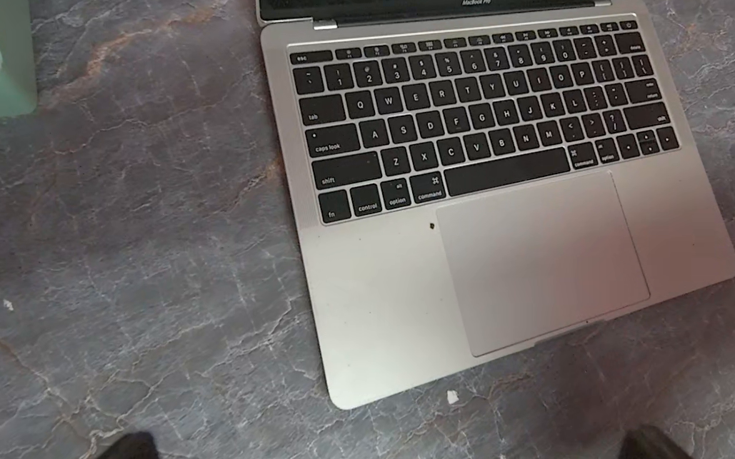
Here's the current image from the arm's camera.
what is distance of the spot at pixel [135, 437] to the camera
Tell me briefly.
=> It's roughly 3.7 inches from the lens.
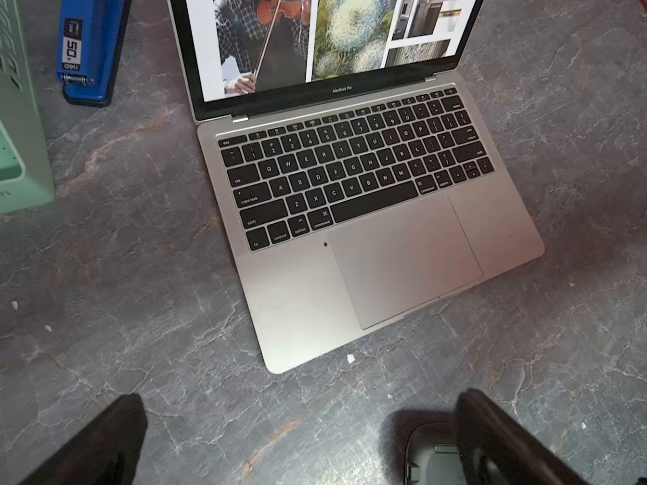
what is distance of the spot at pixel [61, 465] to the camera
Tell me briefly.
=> It's roughly 2.6 inches from the lens.
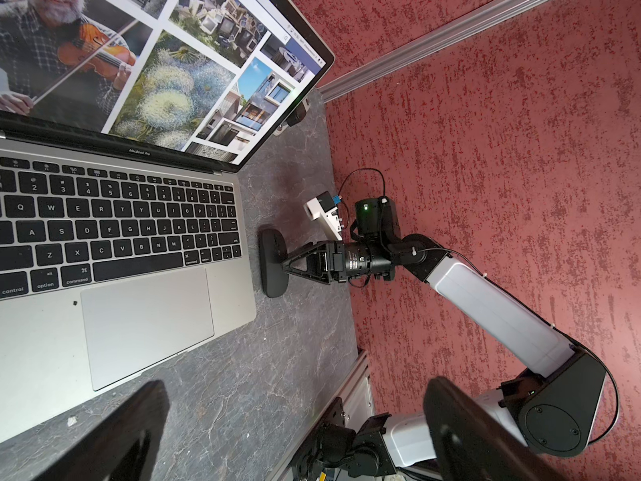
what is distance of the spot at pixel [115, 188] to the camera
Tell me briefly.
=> It's roughly 10.0 inches from the lens.
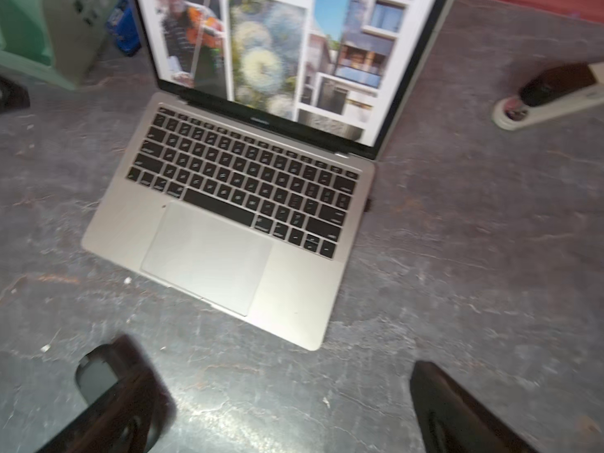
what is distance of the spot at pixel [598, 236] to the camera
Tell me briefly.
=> It's roughly 13.1 inches from the lens.
